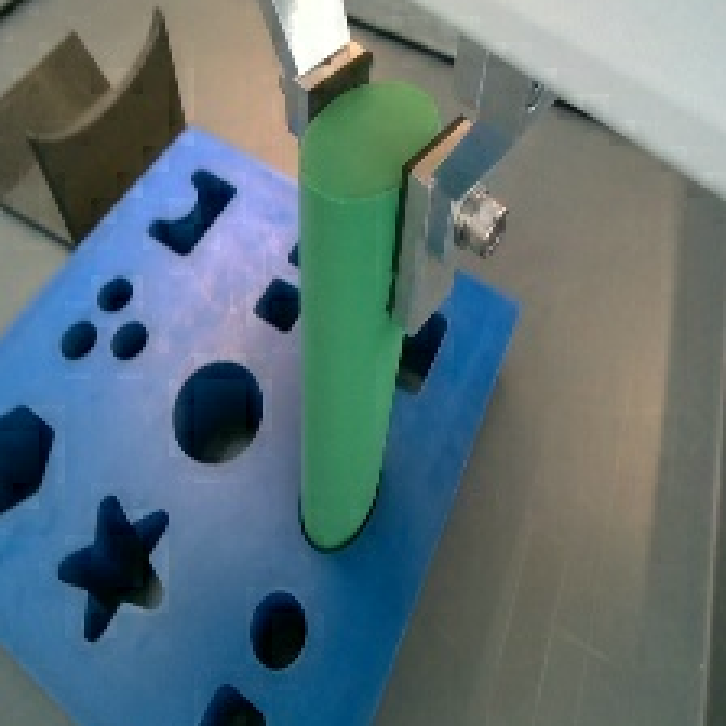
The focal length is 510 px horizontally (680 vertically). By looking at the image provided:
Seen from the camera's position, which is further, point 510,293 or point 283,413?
point 510,293

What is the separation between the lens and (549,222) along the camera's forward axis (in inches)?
15.05

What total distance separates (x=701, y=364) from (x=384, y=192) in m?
0.306

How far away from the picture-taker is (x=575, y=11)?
0.224 feet

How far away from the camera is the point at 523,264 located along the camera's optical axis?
36.3 centimetres

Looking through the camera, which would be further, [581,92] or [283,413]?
[283,413]

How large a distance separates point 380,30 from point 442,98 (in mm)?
90

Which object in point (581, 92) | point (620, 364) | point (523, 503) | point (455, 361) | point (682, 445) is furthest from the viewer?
point (620, 364)

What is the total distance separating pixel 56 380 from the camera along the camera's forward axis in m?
0.246

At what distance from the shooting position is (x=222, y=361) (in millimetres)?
257

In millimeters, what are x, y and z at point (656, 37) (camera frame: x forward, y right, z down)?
(64, 37, -31)

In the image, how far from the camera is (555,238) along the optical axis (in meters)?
0.375

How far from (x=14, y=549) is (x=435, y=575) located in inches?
7.76

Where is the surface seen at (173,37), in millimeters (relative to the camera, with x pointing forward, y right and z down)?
(462, -177, -229)

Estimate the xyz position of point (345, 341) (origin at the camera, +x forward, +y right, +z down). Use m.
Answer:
(0.142, -0.005, -0.004)

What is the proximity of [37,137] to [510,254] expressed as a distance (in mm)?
311

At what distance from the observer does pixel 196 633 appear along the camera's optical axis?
0.201 meters

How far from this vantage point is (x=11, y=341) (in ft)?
0.836

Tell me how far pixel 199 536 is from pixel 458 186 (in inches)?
6.49

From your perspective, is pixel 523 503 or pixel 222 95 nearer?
pixel 523 503

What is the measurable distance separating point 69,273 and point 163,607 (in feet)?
0.516

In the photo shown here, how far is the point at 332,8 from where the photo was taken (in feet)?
0.418

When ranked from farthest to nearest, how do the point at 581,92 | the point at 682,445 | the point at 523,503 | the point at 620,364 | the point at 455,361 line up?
the point at 620,364, the point at 682,445, the point at 523,503, the point at 455,361, the point at 581,92
